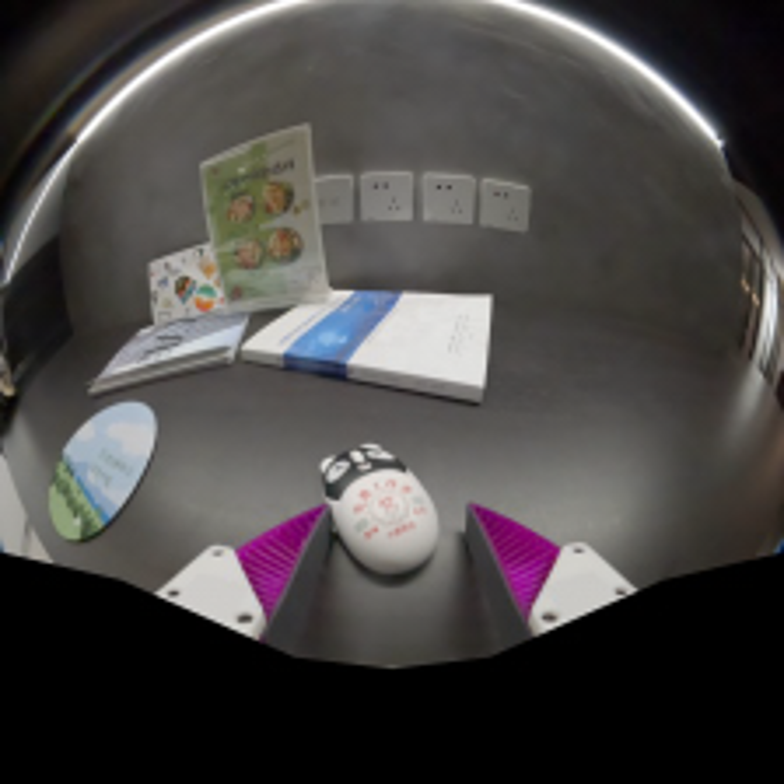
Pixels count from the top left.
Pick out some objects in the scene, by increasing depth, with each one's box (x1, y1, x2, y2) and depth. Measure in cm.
1. white wall socket: [528, 542, 637, 637], 6.7 cm
2. white wall socket: [158, 546, 266, 640], 7.0 cm
3. white panda computer mouse: [322, 444, 438, 574], 15.1 cm
4. white wall socket: [480, 178, 532, 231], 42.8 cm
5. white wall socket: [424, 172, 476, 224], 43.3 cm
6. white wall socket: [360, 172, 413, 220], 43.7 cm
7. white wall socket: [315, 175, 354, 224], 44.3 cm
8. small white patterned card: [150, 245, 224, 326], 50.0 cm

